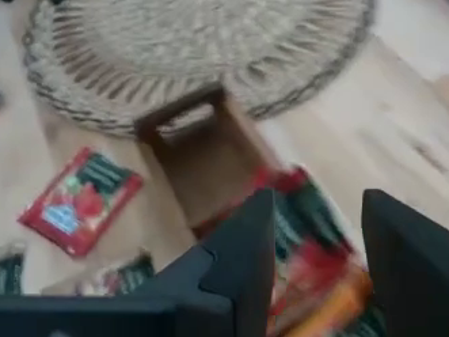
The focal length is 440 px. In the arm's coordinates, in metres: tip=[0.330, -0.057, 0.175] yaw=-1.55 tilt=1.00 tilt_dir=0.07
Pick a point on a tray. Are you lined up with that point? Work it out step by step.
Tray: at (208, 158)
Going straight down, the gripper lands at: (318, 331)
Gap right in the image ≈ -0.078 m
Gap up in the image ≈ 0.135 m
Image right, in the arm's axes = (cos(yaw), sin(yaw)) = (cos(-1.55), sin(-1.55)) = (0.021, -1.000)
Image up, in the arm's axes = (-sin(yaw), cos(yaw)) = (1.000, 0.021)
Move = gap right × image right + gap up × image up = -0.078 × (0.021, -1.000) + 0.135 × (1.000, 0.021) = (0.133, 0.081) m
Target = tip + move = (0.330, -0.057) + (0.133, 0.081) = (0.463, 0.024) m
Distance to move = √(0.133² + 0.081²) = 0.156 m
Lined up (within 0.02 m)? 0.156 ≥ 0.02, so no
